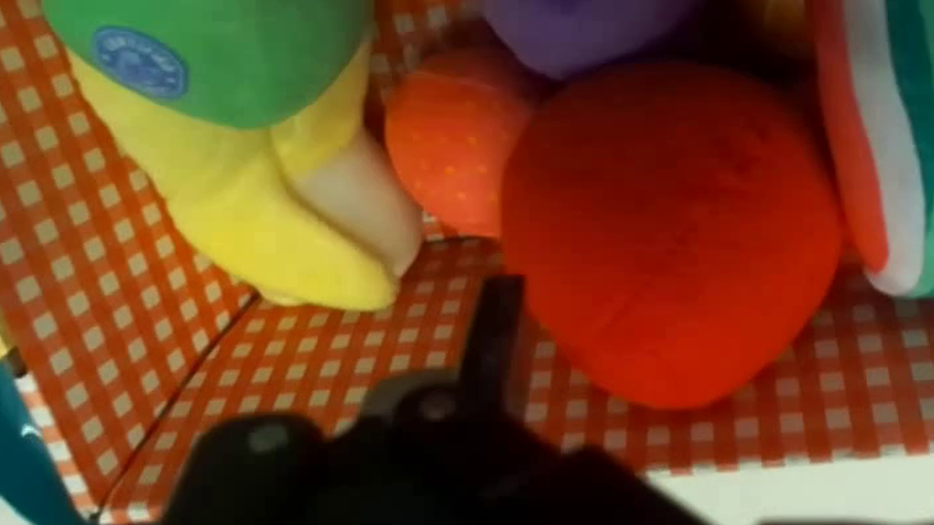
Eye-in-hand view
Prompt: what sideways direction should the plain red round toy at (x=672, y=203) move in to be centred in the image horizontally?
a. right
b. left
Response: b

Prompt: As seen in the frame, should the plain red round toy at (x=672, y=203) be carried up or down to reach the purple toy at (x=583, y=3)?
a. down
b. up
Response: b

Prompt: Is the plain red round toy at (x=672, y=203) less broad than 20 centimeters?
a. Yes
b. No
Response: a

